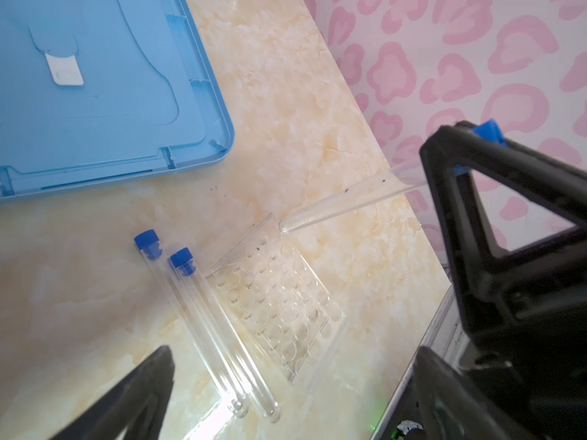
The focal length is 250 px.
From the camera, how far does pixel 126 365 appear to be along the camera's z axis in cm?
17.5

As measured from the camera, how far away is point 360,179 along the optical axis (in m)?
0.375

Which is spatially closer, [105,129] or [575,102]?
[105,129]

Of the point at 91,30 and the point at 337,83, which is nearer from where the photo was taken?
the point at 91,30

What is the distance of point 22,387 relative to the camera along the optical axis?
0.480ft

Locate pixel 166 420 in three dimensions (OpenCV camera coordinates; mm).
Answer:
(-93, 136, 179)

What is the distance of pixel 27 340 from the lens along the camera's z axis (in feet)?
0.500

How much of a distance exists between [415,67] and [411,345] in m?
0.401

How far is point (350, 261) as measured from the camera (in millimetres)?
319

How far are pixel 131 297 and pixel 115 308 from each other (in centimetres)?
1.2

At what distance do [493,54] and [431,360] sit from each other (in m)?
0.425

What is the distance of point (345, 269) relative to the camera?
0.311 metres

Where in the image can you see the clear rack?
(279, 301)

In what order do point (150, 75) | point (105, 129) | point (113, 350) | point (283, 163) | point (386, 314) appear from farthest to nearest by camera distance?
point (386, 314) → point (283, 163) → point (150, 75) → point (105, 129) → point (113, 350)

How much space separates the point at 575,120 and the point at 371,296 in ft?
1.073

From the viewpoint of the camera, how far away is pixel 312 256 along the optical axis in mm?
289

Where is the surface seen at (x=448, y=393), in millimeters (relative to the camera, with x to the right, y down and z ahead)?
(46, 48, 73)

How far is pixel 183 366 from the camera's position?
0.193 metres
